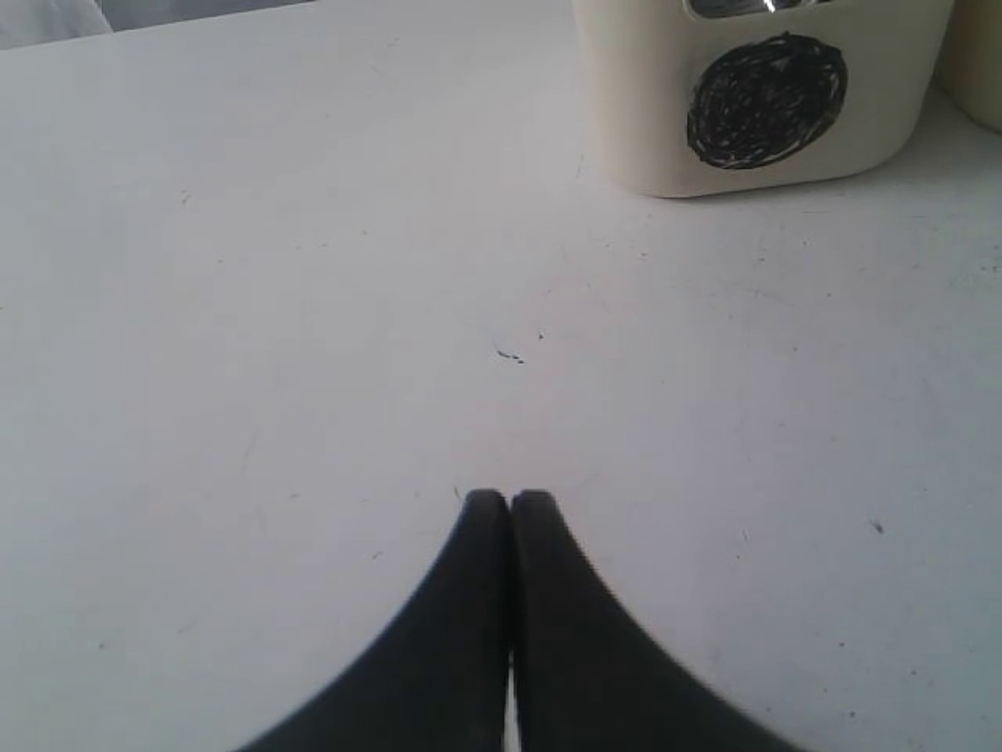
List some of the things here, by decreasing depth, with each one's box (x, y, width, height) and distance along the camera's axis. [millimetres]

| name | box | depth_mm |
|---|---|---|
| beige plastic container | [938, 0, 64, 132] | 363 |
| beige plastic container | [575, 0, 377, 197] | 330 |

